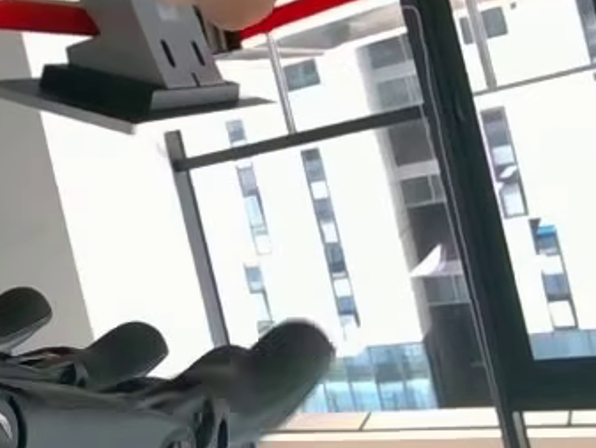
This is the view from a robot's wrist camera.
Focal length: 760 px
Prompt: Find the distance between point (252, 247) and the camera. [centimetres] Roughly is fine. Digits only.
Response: 411

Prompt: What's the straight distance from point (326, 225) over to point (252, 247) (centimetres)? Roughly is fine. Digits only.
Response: 41

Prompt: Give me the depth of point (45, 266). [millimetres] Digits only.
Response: 3230

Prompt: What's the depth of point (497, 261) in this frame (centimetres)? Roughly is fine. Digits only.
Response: 364

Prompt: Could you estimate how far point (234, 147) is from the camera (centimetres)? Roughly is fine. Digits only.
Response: 410

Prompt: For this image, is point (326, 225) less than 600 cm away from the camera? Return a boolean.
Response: true

